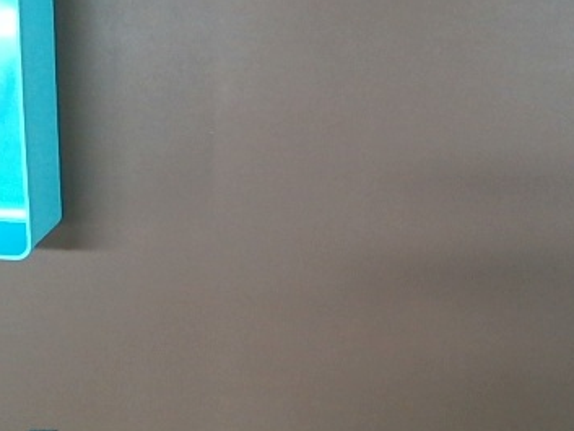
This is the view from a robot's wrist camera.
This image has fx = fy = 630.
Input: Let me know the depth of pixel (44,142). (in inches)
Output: ~23.3 in.
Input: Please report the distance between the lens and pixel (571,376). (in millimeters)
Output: ~680 mm.
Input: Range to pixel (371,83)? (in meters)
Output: ~0.622 m.
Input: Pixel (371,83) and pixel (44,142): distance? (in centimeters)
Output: ~31.7 cm.
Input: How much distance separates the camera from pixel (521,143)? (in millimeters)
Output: ~631 mm.
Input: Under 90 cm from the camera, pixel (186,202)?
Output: Yes.
